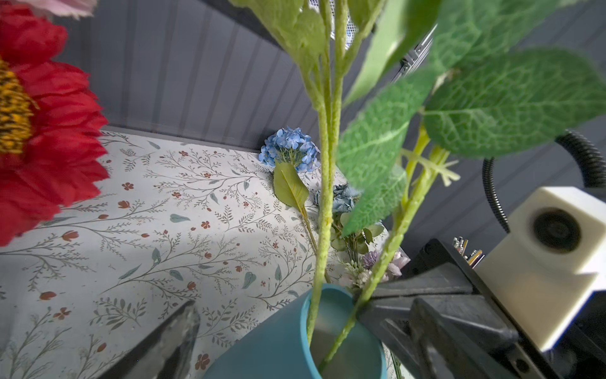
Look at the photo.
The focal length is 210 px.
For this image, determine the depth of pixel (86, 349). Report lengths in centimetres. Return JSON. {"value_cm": 22.3}
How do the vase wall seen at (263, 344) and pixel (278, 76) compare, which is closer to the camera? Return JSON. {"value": "vase wall seen at (263, 344)"}
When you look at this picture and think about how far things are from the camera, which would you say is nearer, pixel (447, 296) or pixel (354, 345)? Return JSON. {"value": "pixel (447, 296)"}
